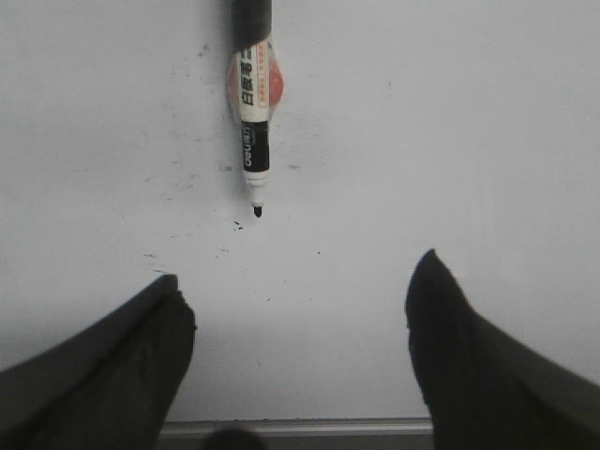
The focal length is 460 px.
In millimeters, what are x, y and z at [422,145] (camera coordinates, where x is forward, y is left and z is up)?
(269, -71, 34)

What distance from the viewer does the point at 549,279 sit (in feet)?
1.02

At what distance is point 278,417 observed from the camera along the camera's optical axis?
1.188ft

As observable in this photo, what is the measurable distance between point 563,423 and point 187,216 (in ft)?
0.82

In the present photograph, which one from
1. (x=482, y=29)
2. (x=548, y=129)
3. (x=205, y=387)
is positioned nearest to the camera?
(x=482, y=29)

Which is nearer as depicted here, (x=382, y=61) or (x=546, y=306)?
(x=382, y=61)

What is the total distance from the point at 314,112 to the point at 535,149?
0.432 ft

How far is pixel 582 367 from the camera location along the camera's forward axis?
341 millimetres

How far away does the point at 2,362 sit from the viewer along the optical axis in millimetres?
333

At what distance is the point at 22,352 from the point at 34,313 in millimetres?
38

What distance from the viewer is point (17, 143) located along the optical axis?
263 millimetres

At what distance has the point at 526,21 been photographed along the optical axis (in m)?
0.24

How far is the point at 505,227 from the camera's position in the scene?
0.29 metres

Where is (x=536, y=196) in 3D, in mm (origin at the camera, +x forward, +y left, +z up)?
(284, -145, 5)

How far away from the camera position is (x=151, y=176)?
0.27m

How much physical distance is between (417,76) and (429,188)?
68 mm

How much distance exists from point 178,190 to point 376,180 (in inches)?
4.71

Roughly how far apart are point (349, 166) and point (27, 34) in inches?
7.28

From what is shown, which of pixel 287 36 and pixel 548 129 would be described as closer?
pixel 287 36

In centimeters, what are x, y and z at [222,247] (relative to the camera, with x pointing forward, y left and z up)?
(29.6, 5.0, -2.8)

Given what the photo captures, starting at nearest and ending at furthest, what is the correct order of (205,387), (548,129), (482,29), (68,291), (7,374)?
(7,374) < (482,29) < (548,129) < (68,291) < (205,387)

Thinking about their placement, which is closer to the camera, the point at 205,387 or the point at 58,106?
the point at 58,106

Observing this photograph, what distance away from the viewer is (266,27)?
0.722ft
